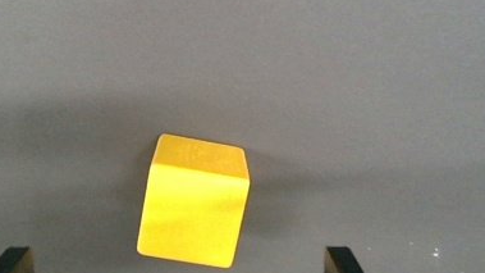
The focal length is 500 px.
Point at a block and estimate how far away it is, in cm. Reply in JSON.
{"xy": [195, 200], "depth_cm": 24.2}
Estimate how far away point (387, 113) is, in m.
0.289
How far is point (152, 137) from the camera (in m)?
0.291
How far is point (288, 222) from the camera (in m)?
0.302
